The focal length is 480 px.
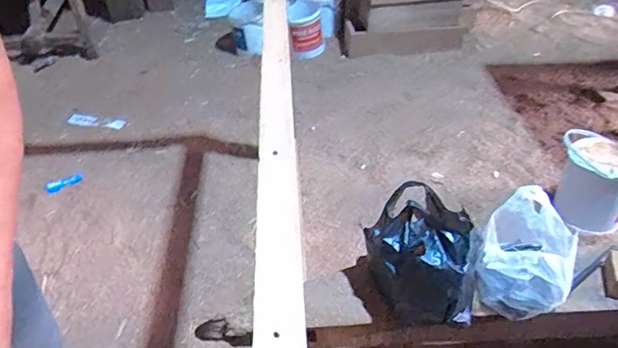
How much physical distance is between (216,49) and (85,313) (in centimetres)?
146.0

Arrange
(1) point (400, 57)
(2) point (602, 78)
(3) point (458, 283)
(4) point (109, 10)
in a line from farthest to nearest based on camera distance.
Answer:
1. (4) point (109, 10)
2. (1) point (400, 57)
3. (2) point (602, 78)
4. (3) point (458, 283)

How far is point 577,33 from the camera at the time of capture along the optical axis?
1801 millimetres

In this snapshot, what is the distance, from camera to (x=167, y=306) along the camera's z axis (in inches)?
49.90

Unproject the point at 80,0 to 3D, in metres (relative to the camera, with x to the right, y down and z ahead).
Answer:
(-1.027, -0.778, 2.166)

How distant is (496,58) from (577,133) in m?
0.773

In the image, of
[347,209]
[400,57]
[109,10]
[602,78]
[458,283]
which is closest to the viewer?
[458,283]

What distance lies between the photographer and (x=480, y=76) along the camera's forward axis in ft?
5.689

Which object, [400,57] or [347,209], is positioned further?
[400,57]

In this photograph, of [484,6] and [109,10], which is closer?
[484,6]

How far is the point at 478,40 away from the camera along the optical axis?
197.2cm

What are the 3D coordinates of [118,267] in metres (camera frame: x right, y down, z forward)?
(-0.538, 0.264, 1.357)

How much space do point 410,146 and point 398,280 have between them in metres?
0.926

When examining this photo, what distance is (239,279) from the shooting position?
1.268 metres

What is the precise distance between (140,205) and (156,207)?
54mm

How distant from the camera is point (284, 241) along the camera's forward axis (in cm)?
45.6

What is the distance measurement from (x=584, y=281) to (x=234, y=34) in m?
1.861

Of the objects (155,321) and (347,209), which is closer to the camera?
(155,321)

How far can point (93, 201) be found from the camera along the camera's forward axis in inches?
61.75

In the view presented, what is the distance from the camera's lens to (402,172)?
155.1 cm

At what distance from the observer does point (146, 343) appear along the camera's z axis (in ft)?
3.904

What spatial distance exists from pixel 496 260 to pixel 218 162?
1.173 meters

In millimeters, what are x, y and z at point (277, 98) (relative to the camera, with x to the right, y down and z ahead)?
(-42, -98, 628)
